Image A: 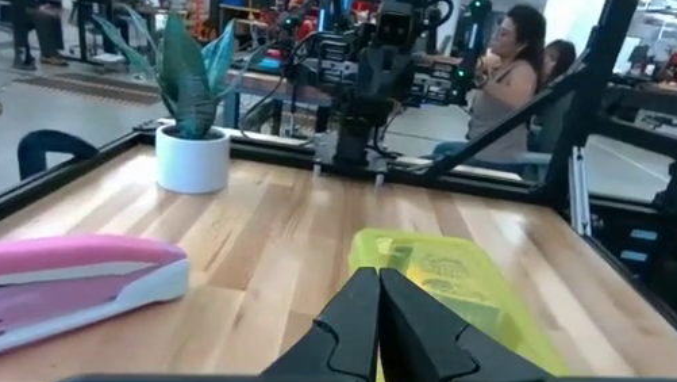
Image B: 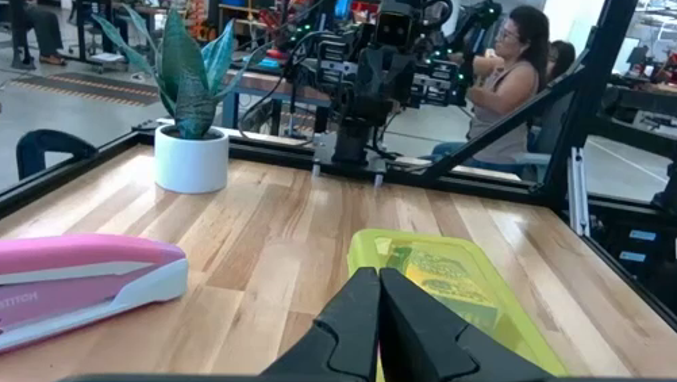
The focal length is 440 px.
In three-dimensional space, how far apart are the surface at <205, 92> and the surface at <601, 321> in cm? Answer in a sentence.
The surface at <601, 321> lies at a distance from the surface at <205, 92> of about 54.0 cm.
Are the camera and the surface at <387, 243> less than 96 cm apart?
yep
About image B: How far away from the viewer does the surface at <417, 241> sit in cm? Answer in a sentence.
From the look of it, the surface at <417, 241> is 44.7 cm from the camera.
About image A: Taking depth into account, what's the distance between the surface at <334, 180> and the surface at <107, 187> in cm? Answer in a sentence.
Between the surface at <334, 180> and the surface at <107, 187>, the distance is 34.5 cm.
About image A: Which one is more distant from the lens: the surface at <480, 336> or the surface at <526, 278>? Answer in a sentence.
Of the surface at <480, 336> and the surface at <526, 278>, the more remote from the camera is the surface at <526, 278>.
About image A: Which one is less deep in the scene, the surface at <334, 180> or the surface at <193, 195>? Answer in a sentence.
Comparing the surface at <334, 180> with the surface at <193, 195>, the nearer to the camera is the surface at <193, 195>.
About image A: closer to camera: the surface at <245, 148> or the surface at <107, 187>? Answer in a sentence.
Measured from the camera, the closer of the surface at <245, 148> and the surface at <107, 187> is the surface at <107, 187>.
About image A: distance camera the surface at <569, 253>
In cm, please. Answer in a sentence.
The surface at <569, 253> sits 61.3 cm from the camera.
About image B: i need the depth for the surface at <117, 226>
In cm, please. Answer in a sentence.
Looking through the camera, the surface at <117, 226> is about 49.9 cm away.
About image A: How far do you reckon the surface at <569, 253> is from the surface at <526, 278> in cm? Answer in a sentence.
The estimated distance from the surface at <526, 278> to the surface at <569, 253> is 13.6 cm.
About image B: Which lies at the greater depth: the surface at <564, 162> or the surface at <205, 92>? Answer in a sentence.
As for the surface at <564, 162> and the surface at <205, 92>, the farther away is the surface at <564, 162>.
